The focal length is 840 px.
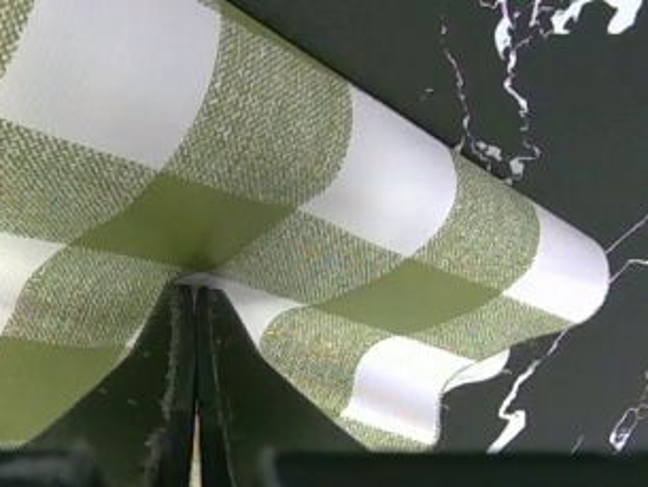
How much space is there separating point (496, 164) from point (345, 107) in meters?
0.054

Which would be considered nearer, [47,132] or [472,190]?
[47,132]

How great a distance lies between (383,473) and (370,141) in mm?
100

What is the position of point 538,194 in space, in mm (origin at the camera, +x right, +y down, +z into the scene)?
(45, -11, 183)

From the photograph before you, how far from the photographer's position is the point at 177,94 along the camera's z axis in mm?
107

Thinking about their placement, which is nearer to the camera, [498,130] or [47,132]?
[47,132]

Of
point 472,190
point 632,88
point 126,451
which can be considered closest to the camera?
point 126,451

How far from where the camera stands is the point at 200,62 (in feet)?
0.355

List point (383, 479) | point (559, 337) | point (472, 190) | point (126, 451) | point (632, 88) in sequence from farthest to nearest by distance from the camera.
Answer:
point (559, 337) > point (632, 88) > point (472, 190) > point (126, 451) > point (383, 479)

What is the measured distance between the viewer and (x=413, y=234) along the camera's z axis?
0.467 feet

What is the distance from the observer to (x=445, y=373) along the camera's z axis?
18.6 centimetres

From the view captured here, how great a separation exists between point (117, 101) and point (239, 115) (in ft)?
0.060

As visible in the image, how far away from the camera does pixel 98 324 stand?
5.44 inches

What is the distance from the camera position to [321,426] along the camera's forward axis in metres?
0.088

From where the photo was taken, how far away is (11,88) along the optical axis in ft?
0.310

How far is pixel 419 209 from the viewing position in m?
0.140

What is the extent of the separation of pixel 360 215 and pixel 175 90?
0.041 meters

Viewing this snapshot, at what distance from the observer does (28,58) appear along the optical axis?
94 millimetres

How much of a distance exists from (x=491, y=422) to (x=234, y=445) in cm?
15.3

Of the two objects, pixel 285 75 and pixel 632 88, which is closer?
pixel 285 75

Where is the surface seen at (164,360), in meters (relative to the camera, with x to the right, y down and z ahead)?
(-0.021, 0.015, 0.107)

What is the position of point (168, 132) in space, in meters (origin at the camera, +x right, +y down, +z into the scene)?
(-0.021, -0.015, 0.109)

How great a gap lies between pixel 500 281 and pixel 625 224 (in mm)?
60
